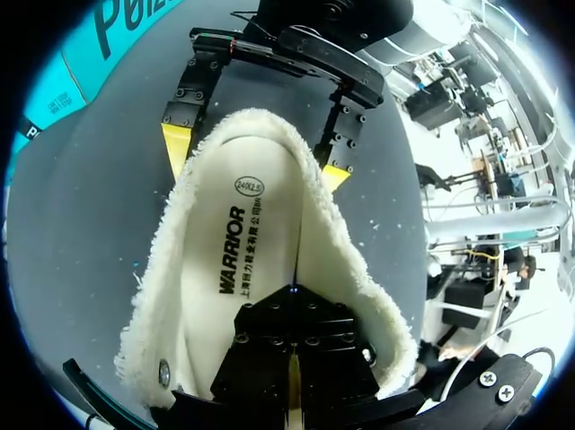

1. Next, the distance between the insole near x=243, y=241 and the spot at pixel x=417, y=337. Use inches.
11.6 inches
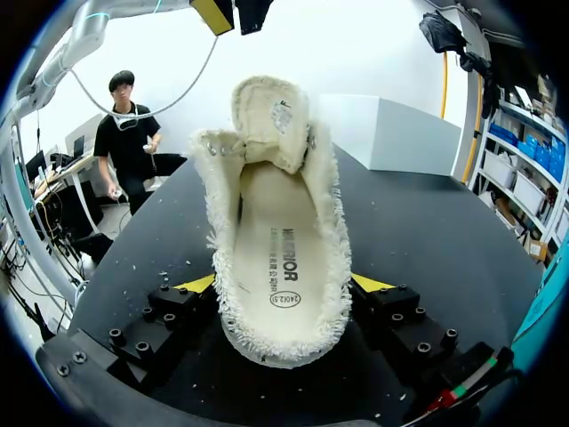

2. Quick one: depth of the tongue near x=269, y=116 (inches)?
6.0 inches
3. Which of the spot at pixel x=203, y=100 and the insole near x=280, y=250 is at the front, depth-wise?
The insole near x=280, y=250
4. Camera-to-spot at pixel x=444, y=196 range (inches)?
10.2 inches
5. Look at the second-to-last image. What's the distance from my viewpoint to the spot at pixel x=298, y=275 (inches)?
4.3 inches
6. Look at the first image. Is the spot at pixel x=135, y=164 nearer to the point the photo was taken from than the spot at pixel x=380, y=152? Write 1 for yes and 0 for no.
1
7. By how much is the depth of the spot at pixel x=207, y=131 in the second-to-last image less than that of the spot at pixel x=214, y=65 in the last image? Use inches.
35.5 inches
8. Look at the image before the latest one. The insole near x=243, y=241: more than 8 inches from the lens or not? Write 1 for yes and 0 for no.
0
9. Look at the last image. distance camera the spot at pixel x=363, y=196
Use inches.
9.6 inches
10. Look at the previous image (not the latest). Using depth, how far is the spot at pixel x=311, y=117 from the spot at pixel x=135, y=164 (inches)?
6.3 inches
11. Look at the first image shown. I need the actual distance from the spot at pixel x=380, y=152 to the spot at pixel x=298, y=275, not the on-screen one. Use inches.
6.9 inches
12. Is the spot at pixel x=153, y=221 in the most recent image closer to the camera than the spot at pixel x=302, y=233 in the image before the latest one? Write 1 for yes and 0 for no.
0
